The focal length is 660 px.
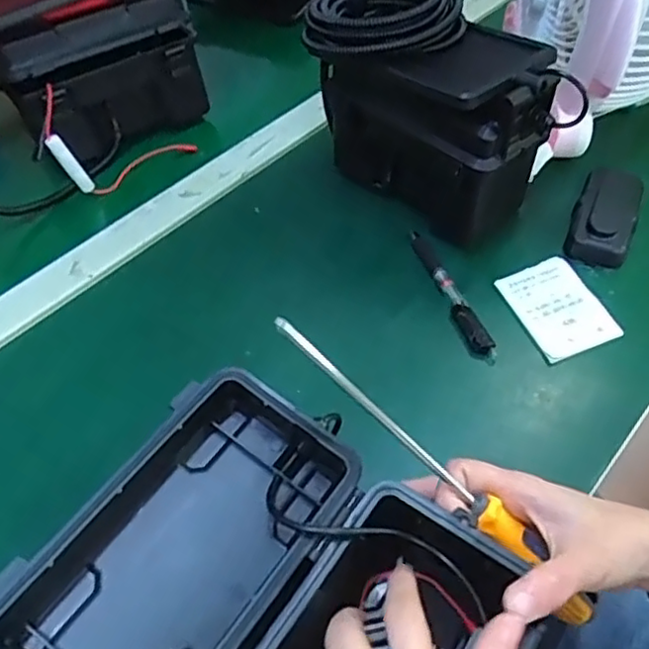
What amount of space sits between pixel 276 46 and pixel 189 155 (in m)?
0.276

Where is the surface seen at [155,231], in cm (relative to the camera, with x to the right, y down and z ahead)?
(-14.5, -8.2, 58.5)

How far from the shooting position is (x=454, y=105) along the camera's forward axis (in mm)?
444

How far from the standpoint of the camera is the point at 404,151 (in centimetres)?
52.4

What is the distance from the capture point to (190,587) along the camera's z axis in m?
0.347

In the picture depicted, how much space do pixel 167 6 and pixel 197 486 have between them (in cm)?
44.8

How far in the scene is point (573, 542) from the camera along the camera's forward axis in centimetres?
32.7

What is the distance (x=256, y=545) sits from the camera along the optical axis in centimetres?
36.1

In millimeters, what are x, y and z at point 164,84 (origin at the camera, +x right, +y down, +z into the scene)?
(-151, -229, 634)

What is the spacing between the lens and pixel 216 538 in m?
0.361

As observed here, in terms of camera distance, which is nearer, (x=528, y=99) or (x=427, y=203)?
(x=528, y=99)

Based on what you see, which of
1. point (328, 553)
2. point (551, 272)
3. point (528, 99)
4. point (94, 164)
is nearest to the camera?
point (328, 553)

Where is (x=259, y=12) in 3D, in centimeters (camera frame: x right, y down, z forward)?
(-7.9, -38.6, 80.9)

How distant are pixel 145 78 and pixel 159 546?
1.462 ft

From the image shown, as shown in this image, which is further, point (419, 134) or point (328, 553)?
point (419, 134)

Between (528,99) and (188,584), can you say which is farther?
(528,99)

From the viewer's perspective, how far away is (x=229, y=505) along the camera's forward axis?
1.216 feet

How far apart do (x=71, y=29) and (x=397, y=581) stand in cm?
51.4

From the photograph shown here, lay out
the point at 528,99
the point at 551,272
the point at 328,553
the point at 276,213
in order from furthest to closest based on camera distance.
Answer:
the point at 276,213 > the point at 551,272 > the point at 528,99 > the point at 328,553

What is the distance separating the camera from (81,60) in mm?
587

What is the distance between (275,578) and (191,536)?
5.8 centimetres

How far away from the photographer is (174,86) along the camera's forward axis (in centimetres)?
63.8

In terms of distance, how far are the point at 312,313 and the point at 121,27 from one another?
309mm
